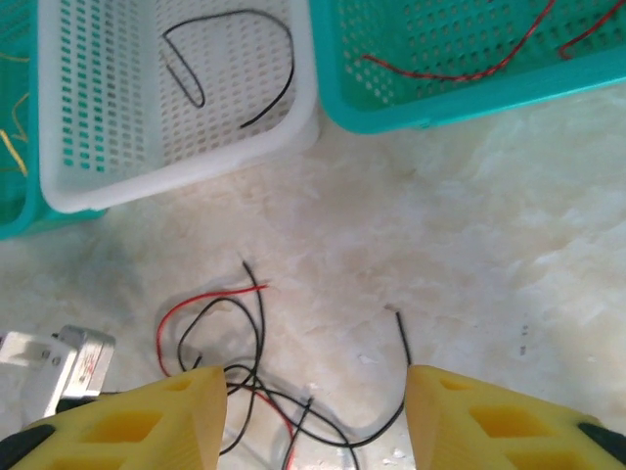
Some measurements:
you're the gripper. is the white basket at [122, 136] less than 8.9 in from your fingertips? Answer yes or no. No.
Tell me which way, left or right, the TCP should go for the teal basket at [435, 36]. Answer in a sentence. In the photo, the teal basket at [435, 36] is found to the right of the gripper.
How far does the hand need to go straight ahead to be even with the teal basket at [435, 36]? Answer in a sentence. Ignoring sideways offset, the teal basket at [435, 36] is ahead of the fingertips along the gripper's pointing direction by 0.283 m.
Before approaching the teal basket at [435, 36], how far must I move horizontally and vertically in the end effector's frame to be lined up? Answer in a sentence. The alignment correction needed for the teal basket at [435, 36] in the end effector's frame is 0.100 m right and 0.086 m up.
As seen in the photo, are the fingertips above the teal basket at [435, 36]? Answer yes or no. No.
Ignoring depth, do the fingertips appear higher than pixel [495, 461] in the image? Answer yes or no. Yes.
